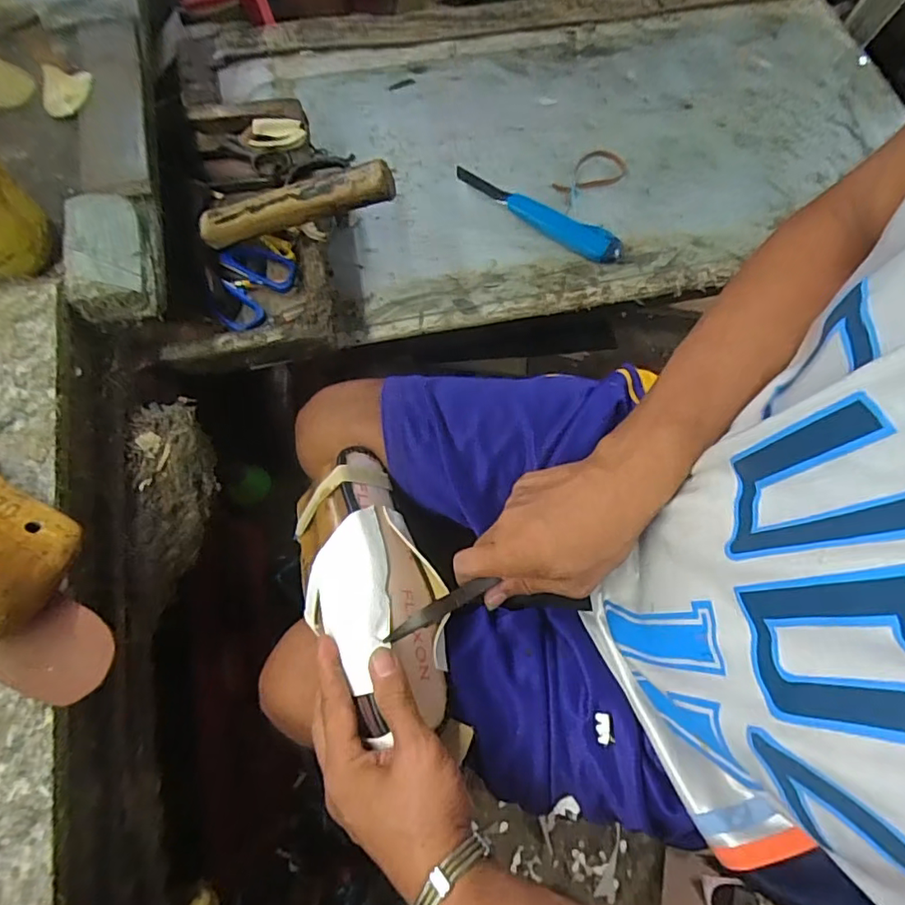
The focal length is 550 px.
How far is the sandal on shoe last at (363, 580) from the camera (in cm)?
44.4
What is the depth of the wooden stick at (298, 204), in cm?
52.9
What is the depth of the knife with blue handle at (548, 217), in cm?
65.8
